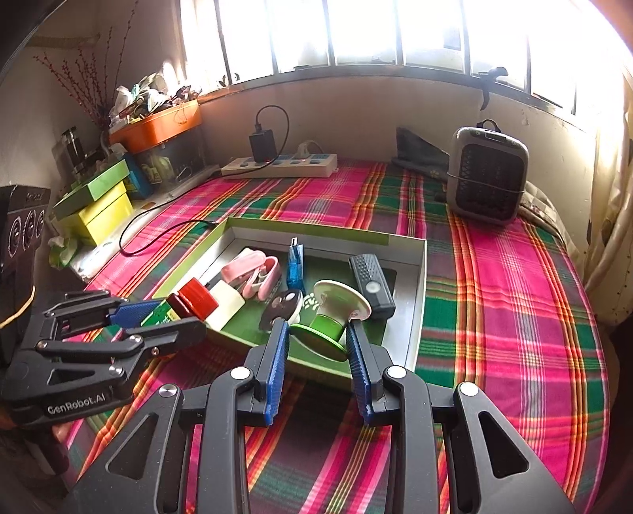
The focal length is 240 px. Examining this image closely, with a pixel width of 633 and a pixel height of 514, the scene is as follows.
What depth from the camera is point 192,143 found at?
55.6cm

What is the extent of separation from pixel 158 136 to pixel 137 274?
357 mm

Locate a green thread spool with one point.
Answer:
(328, 316)

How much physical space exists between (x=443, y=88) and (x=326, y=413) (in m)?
0.530

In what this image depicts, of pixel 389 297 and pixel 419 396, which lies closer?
pixel 419 396

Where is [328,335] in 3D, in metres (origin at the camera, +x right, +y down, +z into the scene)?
(0.006, 0.032, 0.110)

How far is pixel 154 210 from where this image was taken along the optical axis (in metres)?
0.461

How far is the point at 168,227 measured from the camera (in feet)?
1.241

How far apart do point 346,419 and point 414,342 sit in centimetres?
7.4

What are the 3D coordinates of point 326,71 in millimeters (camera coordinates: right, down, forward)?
(24, -404, 387)

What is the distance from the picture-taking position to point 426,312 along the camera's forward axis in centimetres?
20.3

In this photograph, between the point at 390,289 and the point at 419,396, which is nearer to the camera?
the point at 419,396

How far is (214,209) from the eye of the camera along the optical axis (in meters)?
0.399

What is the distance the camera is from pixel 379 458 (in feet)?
0.396

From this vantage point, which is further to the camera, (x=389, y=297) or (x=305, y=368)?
(x=389, y=297)

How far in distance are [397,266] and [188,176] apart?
60.5 cm

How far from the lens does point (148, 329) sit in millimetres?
109

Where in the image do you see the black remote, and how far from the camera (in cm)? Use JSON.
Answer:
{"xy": [372, 284], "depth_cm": 20.3}

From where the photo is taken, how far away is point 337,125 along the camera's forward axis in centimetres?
46.2
